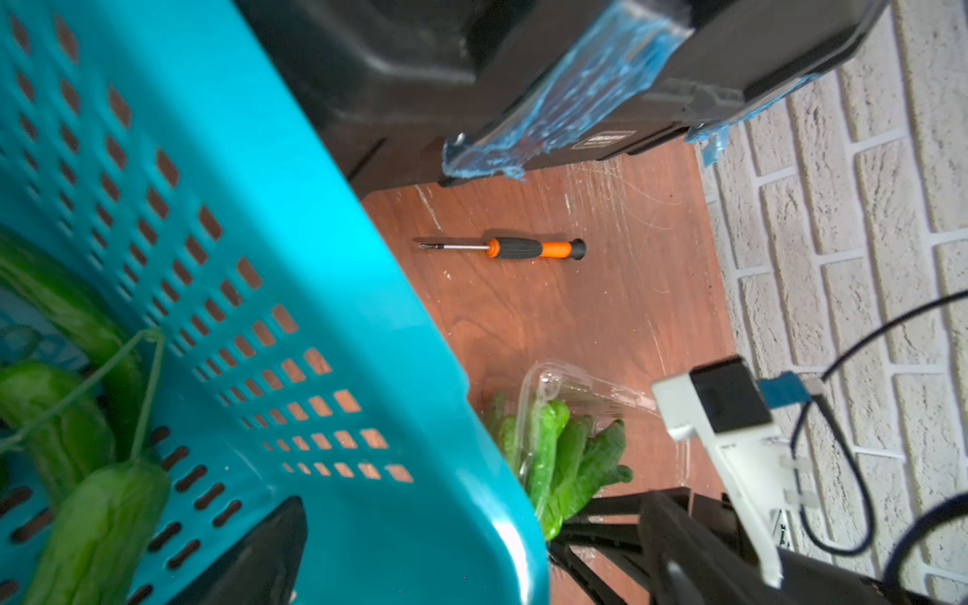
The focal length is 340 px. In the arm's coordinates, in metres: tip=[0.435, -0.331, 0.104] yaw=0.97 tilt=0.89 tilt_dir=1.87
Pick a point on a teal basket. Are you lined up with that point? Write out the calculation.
Teal basket: at (173, 181)
Going straight down, the gripper lands at: (479, 498)
Error right in the image ≈ -0.073 m
Error up in the image ≈ 0.066 m
Image right, in the arm's axes = (cos(yaw), sin(yaw)) = (cos(0.97), sin(0.97)) = (0.565, 0.825)
Image up, in the arm's axes = (-sin(yaw), cos(yaw)) = (-0.825, 0.565)
Move = error right × image right + error up × image up = -0.073 × (0.565, 0.825) + 0.066 × (-0.825, 0.565) = (-0.096, -0.023) m
Target = tip + move = (0.435, -0.331) + (-0.096, -0.023) = (0.339, -0.354) m
Length of the move = √((-0.096)² + (-0.023)²) = 0.099 m
Lined up (within 0.02 m)? 0.099 ≥ 0.02, so no
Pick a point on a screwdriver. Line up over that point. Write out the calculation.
Screwdriver: at (519, 248)
Going straight down, the gripper lands at: (479, 498)
Error right in the image ≈ 0.092 m
Error up in the image ≈ 0.110 m
Image right, in the arm's axes = (cos(yaw), sin(yaw)) = (cos(0.97), sin(0.97)) = (0.565, 0.825)
Image up, in the arm's axes = (-sin(yaw), cos(yaw)) = (-0.825, 0.565)
Move = error right × image right + error up × image up = 0.092 × (0.565, 0.825) + 0.110 × (-0.825, 0.565) = (-0.039, 0.138) m
Target = tip + move = (0.435, -0.331) + (-0.039, 0.138) = (0.396, -0.193) m
Length of the move = √((-0.039)² + 0.138²) = 0.143 m
Lined up to begin with (within 0.02 m)? 0.143 ≥ 0.02, so no
